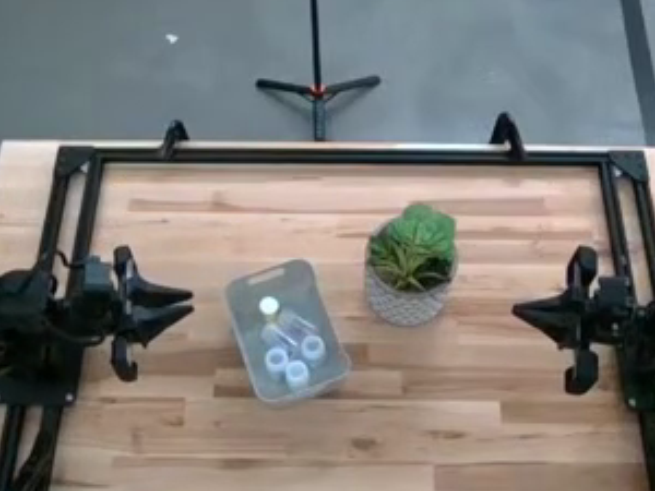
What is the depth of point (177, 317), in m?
0.886
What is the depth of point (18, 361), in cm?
91.1
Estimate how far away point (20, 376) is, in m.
0.949
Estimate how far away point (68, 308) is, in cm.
86.2
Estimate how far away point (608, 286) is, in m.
0.821
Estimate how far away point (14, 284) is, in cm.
79.4
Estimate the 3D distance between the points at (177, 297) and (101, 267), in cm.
11.3
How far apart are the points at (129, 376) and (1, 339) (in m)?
0.156
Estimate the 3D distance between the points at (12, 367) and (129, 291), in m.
0.188
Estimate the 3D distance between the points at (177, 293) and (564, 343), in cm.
49.8
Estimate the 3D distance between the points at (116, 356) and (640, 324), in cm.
63.3
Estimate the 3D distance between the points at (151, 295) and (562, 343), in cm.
52.9
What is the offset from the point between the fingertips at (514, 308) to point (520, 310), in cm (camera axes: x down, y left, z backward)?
0.2, -0.6, 0.9
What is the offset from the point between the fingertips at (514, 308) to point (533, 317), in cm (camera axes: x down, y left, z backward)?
1.0, -2.2, 1.3
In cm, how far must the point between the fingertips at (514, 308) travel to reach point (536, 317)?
3.0
